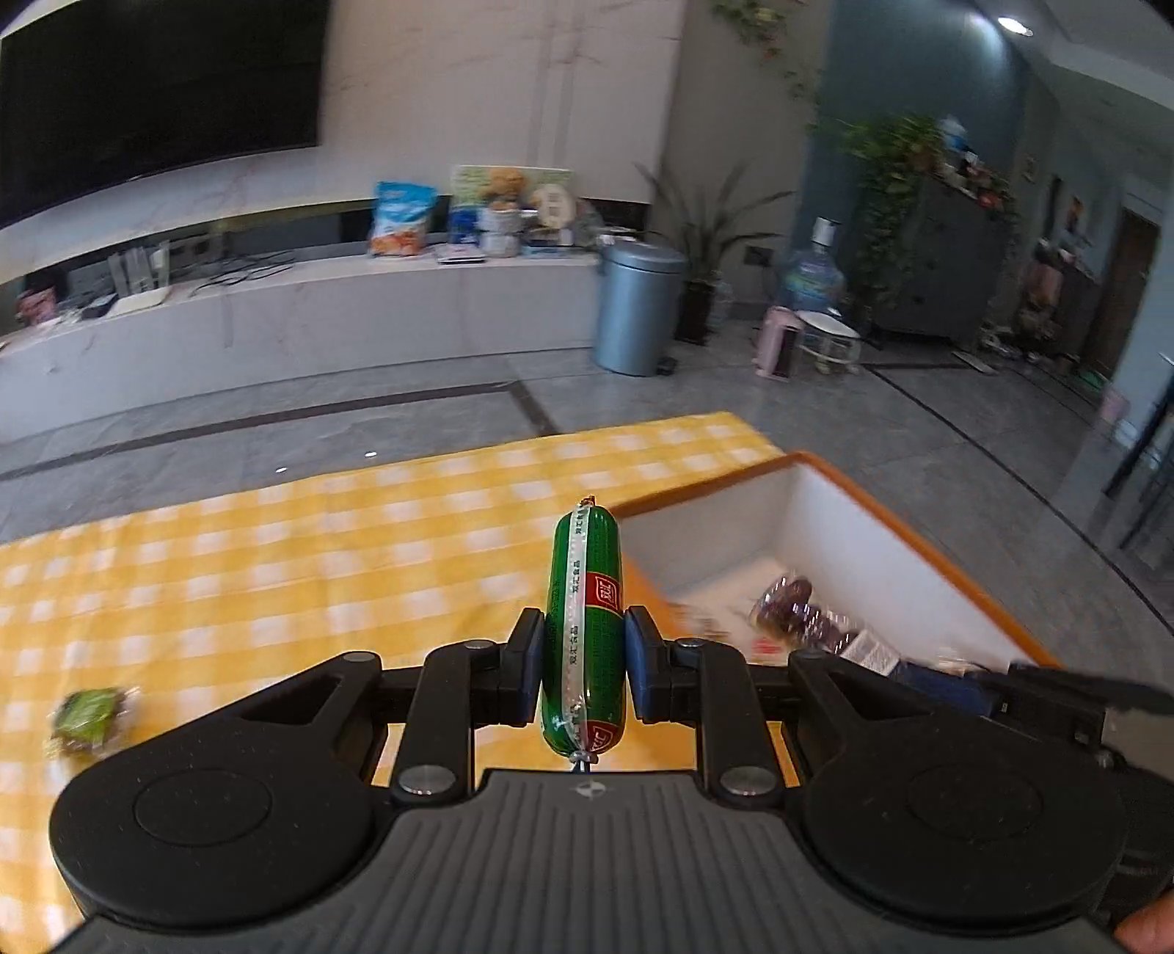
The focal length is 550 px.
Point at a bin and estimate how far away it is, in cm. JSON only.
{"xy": [642, 276], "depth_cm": 150.8}
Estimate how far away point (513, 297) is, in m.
1.585
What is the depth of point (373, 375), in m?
1.497
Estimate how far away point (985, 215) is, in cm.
213.2
